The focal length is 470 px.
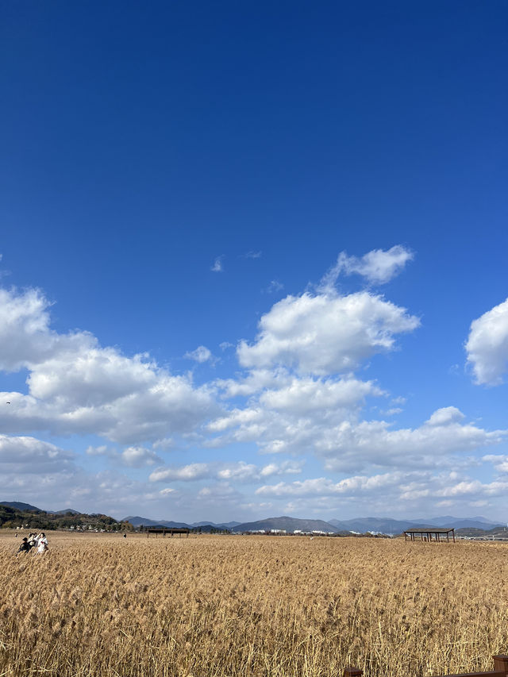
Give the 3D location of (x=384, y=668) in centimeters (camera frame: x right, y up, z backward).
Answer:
(264, -667, -940)

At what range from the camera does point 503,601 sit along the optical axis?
49.2 feet

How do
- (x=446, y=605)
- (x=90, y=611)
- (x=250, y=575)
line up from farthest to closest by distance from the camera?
(x=250, y=575) > (x=446, y=605) > (x=90, y=611)

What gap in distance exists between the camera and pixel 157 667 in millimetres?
8289

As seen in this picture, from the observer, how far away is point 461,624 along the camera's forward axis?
1184 cm

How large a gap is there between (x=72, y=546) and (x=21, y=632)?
103 ft

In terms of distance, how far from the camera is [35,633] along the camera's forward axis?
848cm

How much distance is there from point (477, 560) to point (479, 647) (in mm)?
25437

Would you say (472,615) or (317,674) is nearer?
(317,674)

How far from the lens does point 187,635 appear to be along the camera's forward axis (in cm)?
956

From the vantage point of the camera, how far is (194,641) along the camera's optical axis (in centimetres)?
930

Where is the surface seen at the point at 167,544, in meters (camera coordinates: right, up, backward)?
(-8.12, -19.47, -43.91)

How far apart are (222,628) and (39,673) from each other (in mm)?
3412

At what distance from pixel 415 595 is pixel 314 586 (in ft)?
10.1

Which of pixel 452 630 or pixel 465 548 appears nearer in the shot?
pixel 452 630

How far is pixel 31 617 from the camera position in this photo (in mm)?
8867

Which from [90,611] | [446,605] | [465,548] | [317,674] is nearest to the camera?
[317,674]

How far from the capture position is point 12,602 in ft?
32.8

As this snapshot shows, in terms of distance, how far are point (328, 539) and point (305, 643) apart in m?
71.1

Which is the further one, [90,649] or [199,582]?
[199,582]

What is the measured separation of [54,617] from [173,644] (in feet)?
9.65

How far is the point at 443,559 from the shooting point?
99.7ft

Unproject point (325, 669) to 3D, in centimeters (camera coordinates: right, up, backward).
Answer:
(138, -642, -902)
